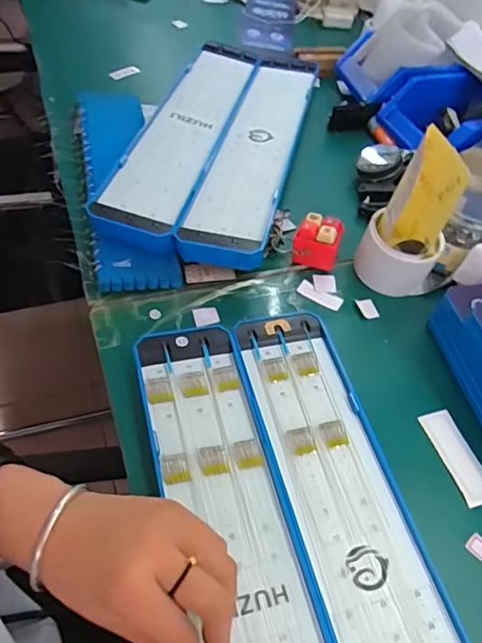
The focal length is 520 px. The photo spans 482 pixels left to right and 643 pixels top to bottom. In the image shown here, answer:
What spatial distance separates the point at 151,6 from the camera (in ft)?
3.788

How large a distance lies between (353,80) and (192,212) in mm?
457

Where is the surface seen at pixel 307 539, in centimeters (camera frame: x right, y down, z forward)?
(4.8, 15.8, 37.3)

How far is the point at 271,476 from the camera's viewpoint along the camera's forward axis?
1.311ft

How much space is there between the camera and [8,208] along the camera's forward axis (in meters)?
0.780

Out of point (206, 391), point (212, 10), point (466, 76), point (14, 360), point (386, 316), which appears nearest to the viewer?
point (206, 391)

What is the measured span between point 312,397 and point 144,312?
0.178 meters

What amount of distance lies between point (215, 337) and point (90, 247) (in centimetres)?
17.2

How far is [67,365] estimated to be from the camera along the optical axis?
4.989ft

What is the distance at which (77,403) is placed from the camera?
1.237 m

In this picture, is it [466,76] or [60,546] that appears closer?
[60,546]

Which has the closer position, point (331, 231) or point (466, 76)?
point (331, 231)

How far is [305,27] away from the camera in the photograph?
1052mm

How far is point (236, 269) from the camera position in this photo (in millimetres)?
529

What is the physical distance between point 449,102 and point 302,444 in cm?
58.4

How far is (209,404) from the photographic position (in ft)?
1.419

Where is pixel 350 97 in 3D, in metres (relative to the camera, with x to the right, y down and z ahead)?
(0.179, -0.367, 0.853)

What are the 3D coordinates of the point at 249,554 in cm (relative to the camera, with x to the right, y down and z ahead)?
(0.6, 16.3, 36.0)

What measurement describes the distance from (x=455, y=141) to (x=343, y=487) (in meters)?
0.470

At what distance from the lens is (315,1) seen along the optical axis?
1041 mm

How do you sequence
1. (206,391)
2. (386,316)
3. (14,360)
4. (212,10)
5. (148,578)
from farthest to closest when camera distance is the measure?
(14,360), (212,10), (386,316), (206,391), (148,578)

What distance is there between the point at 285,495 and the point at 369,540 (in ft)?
0.222
